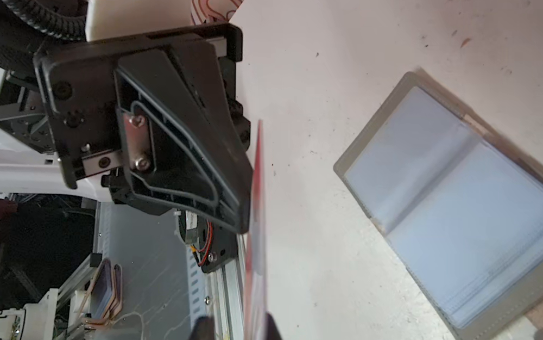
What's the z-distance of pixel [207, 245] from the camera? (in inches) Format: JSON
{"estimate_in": 18.8}

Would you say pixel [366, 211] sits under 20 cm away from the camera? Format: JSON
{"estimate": false}

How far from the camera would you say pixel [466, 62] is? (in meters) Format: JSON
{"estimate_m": 0.279}

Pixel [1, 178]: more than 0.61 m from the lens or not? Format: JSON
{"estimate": false}

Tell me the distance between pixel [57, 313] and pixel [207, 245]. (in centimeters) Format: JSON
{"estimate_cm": 72.6}

